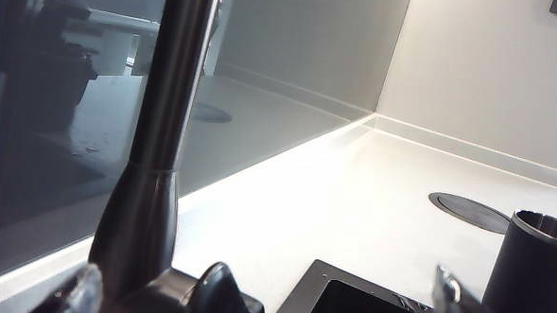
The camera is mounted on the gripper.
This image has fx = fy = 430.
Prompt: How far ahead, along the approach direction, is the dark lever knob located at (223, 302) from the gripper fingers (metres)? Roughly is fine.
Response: Approximately 0.04m.

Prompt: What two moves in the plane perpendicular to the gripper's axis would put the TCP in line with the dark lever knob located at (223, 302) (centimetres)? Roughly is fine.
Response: 2cm to the left, then 6cm down.

